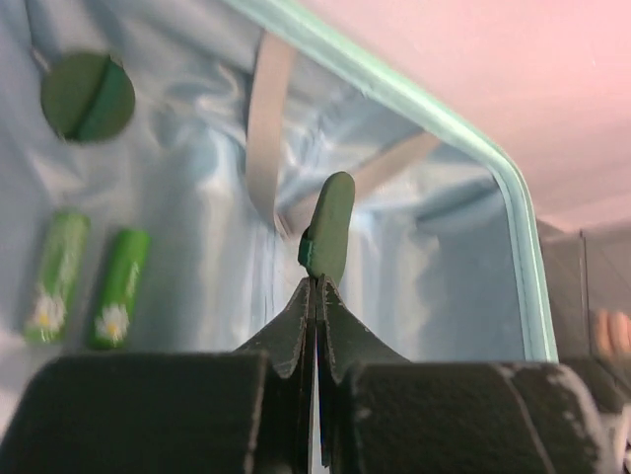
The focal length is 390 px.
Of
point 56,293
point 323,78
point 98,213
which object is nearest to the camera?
point 56,293

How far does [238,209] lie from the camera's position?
26.5 cm

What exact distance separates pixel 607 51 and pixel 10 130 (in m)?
0.455

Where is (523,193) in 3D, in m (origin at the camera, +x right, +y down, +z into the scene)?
(0.188, -0.042, 0.358)

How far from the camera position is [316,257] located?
135 mm

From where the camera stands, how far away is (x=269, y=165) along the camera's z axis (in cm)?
27.8

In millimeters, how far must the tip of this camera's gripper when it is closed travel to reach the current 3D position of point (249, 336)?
129

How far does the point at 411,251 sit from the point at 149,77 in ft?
0.901

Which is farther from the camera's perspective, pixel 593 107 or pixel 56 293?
pixel 593 107

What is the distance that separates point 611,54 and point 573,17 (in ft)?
0.237

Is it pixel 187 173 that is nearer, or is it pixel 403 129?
pixel 187 173

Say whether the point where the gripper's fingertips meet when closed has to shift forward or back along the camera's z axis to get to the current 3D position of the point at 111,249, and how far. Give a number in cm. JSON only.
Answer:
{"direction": "forward", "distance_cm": 6.6}

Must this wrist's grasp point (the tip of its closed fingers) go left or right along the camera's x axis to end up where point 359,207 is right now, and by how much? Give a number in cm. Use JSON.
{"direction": "right", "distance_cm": 3.4}

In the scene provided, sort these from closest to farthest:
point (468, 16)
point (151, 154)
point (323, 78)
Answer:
point (151, 154) < point (323, 78) < point (468, 16)

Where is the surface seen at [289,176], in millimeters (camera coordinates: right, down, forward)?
(-24, -47, 292)

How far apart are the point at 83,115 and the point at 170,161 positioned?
0.173 feet

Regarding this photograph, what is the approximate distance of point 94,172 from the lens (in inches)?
8.86

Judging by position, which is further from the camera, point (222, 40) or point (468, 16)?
point (468, 16)

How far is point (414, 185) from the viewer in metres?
0.356

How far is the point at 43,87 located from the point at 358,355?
0.739 ft

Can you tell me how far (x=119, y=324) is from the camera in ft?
0.668

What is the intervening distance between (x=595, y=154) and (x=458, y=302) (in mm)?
331

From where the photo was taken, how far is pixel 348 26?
31.2 centimetres

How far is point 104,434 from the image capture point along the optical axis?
3.0 cm

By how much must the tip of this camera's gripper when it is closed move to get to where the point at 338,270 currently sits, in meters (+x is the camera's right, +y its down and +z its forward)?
(0.009, -0.006, 0.007)

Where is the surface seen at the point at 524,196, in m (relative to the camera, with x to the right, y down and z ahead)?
(0.189, -0.039, 0.357)

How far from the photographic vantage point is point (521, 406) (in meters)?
0.031
